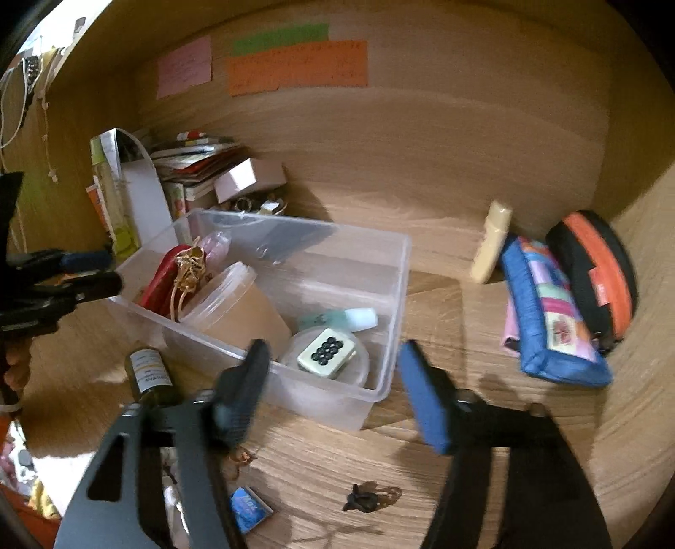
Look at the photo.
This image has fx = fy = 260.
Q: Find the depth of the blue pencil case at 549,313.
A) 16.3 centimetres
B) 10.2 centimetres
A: A
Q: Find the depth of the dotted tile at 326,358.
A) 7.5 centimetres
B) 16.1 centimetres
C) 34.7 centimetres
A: B
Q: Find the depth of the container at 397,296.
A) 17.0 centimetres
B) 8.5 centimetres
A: A
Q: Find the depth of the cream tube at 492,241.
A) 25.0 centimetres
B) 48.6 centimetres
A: A
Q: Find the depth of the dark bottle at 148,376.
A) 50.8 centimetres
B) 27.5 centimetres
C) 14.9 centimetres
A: C
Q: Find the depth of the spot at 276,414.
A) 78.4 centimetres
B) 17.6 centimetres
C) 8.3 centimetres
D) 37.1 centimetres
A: B
